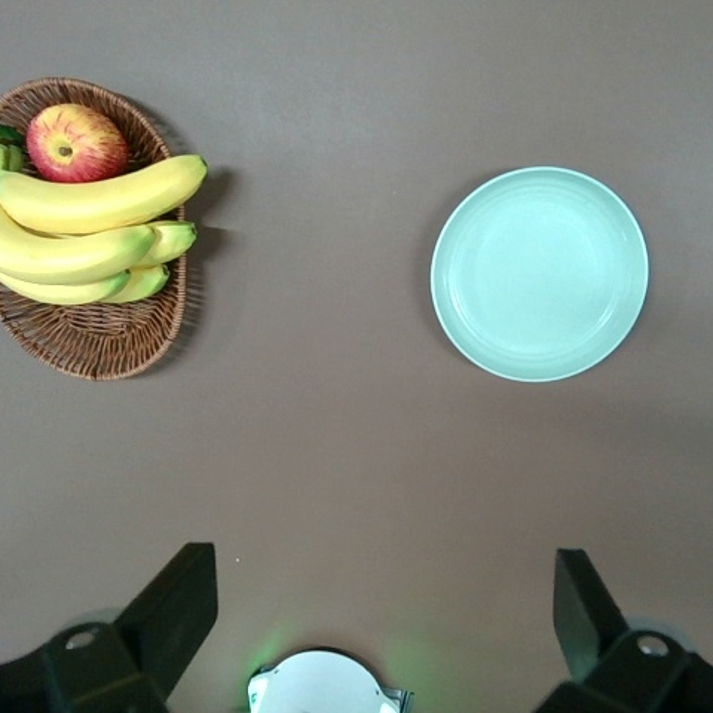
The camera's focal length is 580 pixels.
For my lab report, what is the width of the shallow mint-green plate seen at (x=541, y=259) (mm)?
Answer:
about 201 mm
